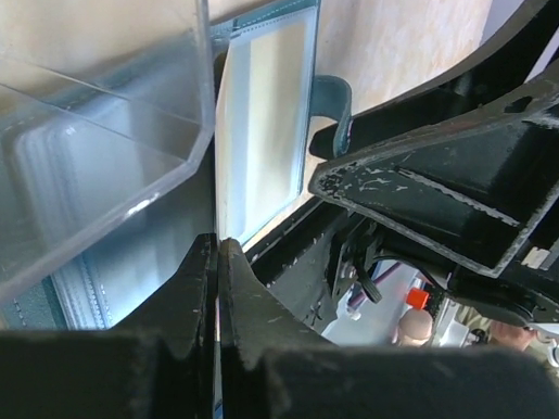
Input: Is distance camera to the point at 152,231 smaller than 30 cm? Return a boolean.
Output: True
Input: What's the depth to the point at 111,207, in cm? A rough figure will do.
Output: 14 cm.
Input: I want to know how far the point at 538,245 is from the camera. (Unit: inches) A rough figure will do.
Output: 8 in.
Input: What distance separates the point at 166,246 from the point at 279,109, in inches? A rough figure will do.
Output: 3 in.
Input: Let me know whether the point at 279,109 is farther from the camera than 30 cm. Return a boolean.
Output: False
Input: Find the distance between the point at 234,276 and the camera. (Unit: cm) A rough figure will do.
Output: 11 cm.
